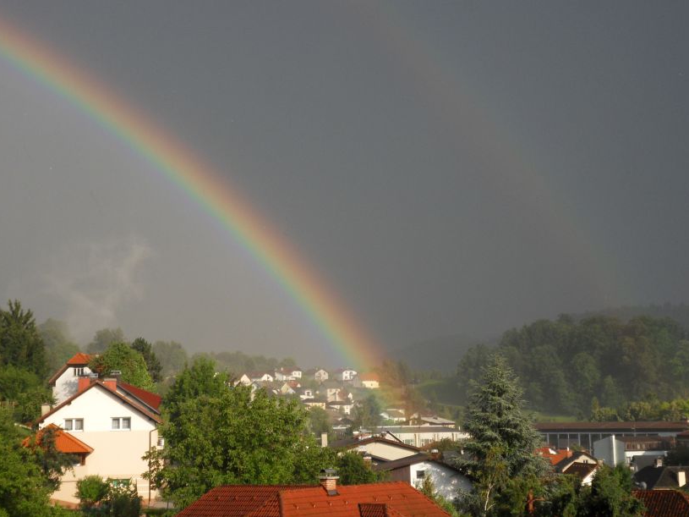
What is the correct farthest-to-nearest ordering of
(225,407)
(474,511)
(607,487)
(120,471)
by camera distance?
(120,471)
(474,511)
(225,407)
(607,487)

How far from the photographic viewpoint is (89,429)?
67.9m

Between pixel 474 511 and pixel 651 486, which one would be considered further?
pixel 651 486

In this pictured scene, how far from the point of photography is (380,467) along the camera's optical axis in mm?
63495

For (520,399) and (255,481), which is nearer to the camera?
(255,481)

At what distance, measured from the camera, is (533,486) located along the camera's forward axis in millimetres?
46979

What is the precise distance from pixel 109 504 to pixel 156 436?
15133 mm

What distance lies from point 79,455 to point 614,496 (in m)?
52.1

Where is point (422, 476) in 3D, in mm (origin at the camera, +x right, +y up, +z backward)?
(4400, -12336, -53571)

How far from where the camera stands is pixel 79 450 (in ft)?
210

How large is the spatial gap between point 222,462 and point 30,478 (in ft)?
25.7

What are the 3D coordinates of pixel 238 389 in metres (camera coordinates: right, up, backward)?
(-4.92, -6.11, -44.27)

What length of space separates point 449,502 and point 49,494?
21.9 metres

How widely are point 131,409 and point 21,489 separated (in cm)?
3310

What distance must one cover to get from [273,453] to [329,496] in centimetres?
1117

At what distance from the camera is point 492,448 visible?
52024 mm

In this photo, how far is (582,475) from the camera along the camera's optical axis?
57.4 metres

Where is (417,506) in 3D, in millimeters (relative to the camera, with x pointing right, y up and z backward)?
(2478, -8439, -32285)

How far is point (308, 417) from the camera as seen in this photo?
147ft

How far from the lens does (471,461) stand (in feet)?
176

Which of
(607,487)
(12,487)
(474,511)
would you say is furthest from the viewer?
(474,511)

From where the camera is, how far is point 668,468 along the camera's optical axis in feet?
247

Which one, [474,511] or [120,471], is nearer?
[474,511]
